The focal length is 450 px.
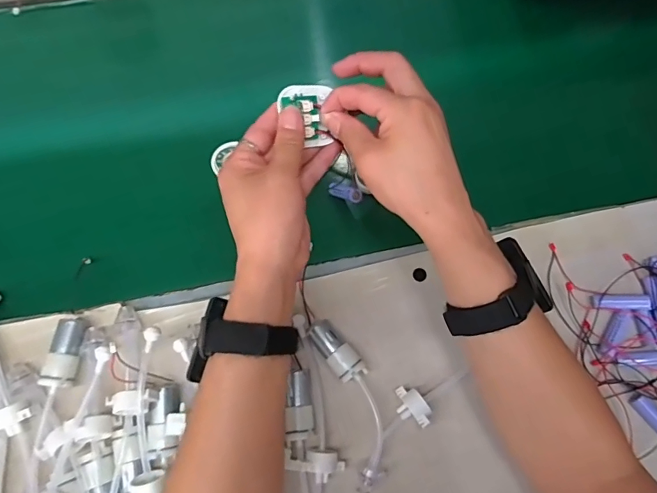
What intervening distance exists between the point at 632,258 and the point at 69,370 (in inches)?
21.81

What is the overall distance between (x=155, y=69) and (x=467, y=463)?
22.88 inches

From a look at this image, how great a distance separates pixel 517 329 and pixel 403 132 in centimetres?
16.6

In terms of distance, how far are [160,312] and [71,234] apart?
0.167 m

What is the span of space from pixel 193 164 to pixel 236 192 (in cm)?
31.0

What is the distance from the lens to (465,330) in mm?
347

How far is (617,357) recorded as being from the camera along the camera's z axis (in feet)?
1.344

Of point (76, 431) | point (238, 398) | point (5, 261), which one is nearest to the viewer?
point (238, 398)

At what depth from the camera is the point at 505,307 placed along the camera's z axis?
1.060 ft

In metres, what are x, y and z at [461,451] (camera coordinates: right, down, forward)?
(0.122, 0.187, 0.404)

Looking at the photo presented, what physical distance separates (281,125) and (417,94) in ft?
0.355

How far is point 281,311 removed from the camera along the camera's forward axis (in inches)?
13.26

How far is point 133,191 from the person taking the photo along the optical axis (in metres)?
0.584

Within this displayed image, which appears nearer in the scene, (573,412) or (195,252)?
(573,412)

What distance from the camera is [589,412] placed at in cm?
32.5

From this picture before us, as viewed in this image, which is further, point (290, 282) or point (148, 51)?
point (148, 51)

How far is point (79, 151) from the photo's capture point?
0.549 meters

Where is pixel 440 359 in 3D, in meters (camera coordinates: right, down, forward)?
(0.108, 0.108, 0.428)

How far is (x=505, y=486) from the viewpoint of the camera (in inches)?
15.33

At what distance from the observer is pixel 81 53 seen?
566mm

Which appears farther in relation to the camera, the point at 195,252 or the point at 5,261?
the point at 195,252

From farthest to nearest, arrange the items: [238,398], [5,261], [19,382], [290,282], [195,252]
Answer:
[195,252]
[5,261]
[19,382]
[290,282]
[238,398]

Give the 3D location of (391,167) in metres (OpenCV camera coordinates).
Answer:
(0.046, -0.056, 0.320)
